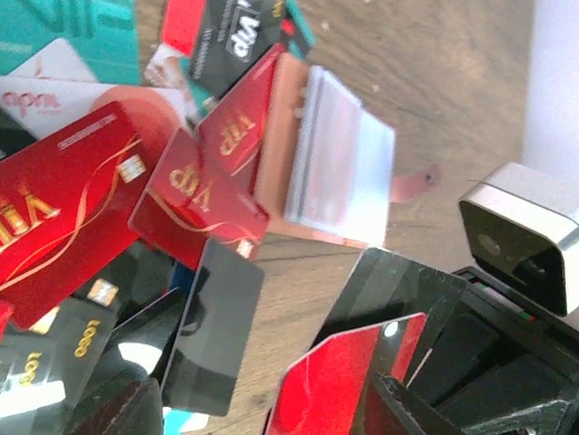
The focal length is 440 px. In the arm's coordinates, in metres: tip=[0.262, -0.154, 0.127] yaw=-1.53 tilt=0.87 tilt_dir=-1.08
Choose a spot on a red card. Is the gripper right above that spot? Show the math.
Red card: at (191, 204)
Where the gripper would land: (58, 317)
Error right in the picture ≈ 0.067 m
Error up in the picture ≈ 0.043 m
Picture right, in the arm's axes = (cos(yaw), sin(yaw)) = (cos(-1.53), sin(-1.53)) = (0.041, -0.999)
Picture up, in the arm's axes = (-sin(yaw), cos(yaw)) = (0.999, 0.041)
Move = error right × picture right + error up × picture up = 0.067 × (0.041, -0.999) + 0.043 × (0.999, 0.041) = (0.046, -0.065) m
New position = tip + move = (0.262, -0.154) + (0.046, -0.065) = (0.308, -0.219) m
Length of the move = √(0.046² + (-0.065)²) = 0.080 m
Lined up (within 0.02 m)? 0.080 ≥ 0.02, so no
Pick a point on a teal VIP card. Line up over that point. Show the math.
Teal VIP card: at (19, 10)
Where the gripper would land: (58, 317)
Error right in the picture ≈ -0.005 m
Error up in the picture ≈ 0.115 m
Picture right, in the arm's axes = (cos(yaw), sin(yaw)) = (cos(-1.53), sin(-1.53)) = (0.041, -0.999)
Picture up, in the arm's axes = (-sin(yaw), cos(yaw)) = (0.999, 0.041)
Move = error right × picture right + error up × picture up = -0.005 × (0.041, -0.999) + 0.115 × (0.999, 0.041) = (0.115, 0.010) m
New position = tip + move = (0.262, -0.154) + (0.115, 0.010) = (0.377, -0.144) m
Length of the move = √(0.115² + 0.010²) = 0.115 m
Already lined up (within 0.02 m)? 0.115 ≥ 0.02, so no
